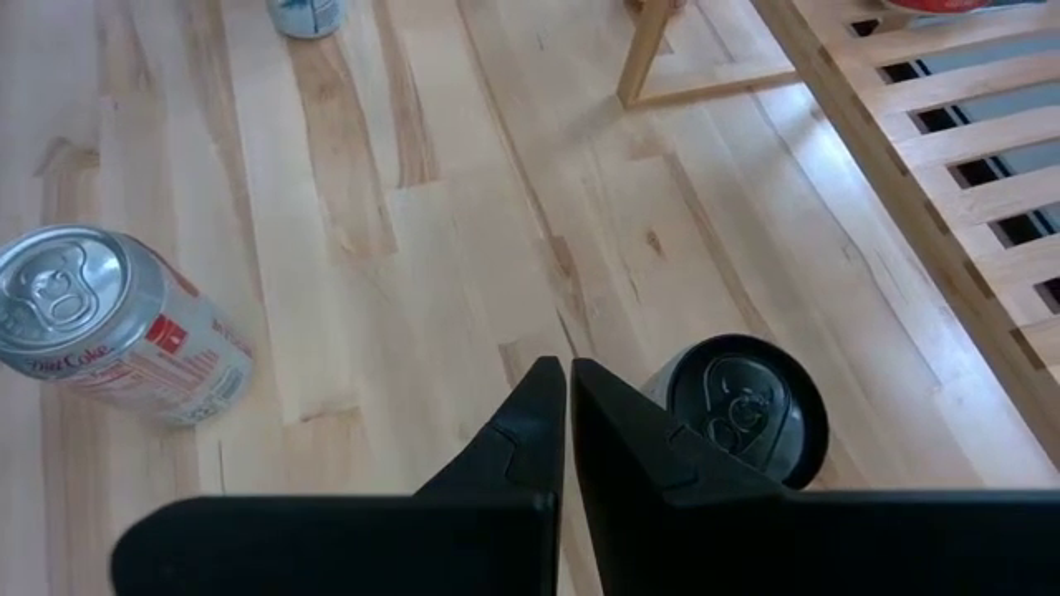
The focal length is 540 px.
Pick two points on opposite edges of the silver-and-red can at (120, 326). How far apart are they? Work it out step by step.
Actual size ≈ 6.7 cm
Edges: (98, 398), (146, 247)
Size in the image = √((146 − 98)² + (398 − 247)²) = 158 px
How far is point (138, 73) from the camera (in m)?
0.394
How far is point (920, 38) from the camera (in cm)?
23.7
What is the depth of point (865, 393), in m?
0.350
